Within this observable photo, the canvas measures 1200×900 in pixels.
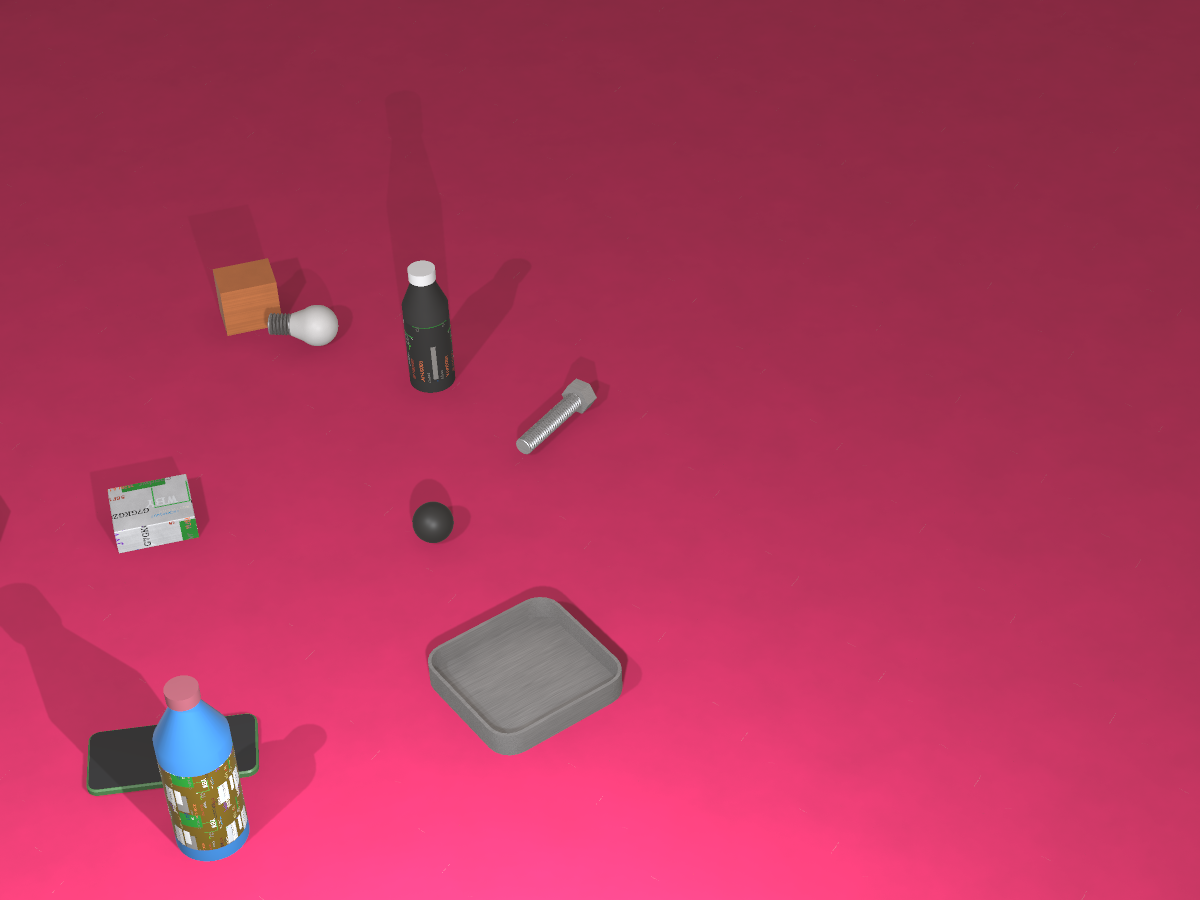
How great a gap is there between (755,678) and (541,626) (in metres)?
0.221

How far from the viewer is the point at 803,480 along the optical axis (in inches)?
94.45

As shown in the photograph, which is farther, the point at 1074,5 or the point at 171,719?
the point at 1074,5

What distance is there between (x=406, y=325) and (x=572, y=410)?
0.205 metres

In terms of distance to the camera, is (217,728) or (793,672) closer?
(217,728)

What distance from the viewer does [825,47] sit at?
3.086m

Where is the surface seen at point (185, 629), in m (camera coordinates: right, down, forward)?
(-0.413, 0.179, 2.259)

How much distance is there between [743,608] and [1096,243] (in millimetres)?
759

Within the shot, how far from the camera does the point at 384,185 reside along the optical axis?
9.393ft

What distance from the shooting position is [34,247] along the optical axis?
278.4 cm

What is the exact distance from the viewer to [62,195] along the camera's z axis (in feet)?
9.421

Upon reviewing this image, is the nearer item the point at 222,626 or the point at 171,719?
the point at 171,719

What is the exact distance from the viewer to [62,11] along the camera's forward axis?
3.239 meters

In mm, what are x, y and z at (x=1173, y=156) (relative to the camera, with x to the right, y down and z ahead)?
(721, -369, 2850)

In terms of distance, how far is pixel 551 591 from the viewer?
2282 millimetres

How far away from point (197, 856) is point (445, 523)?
0.458m

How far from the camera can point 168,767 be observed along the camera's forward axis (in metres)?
1.957
